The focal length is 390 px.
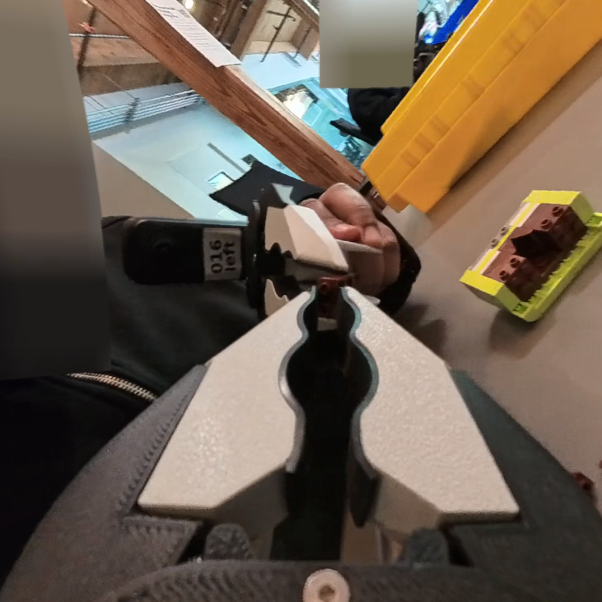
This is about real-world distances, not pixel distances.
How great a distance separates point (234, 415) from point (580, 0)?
47.3 centimetres

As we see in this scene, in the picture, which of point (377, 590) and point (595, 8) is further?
point (595, 8)

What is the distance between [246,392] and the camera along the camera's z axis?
8.7cm

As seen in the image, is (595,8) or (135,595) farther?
(595,8)

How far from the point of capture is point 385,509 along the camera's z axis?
68 millimetres

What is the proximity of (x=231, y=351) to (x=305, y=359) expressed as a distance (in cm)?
2.0

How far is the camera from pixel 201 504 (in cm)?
6.4

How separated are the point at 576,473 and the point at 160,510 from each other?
0.439 feet

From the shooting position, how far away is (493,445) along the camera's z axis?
70 millimetres

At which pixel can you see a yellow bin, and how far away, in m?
(509,45), 0.378 m

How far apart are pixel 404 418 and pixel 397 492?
17 millimetres

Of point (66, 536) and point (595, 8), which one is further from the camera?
point (595, 8)

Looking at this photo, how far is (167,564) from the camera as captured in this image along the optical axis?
0.183ft

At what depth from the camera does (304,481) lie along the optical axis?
241 mm

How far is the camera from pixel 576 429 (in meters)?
0.137

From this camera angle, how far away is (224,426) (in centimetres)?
7.8

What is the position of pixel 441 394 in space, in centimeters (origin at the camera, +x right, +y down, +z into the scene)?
(3.1, 2.1, 8.3)

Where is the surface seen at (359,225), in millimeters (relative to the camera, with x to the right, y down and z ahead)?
(34, -41, 219)
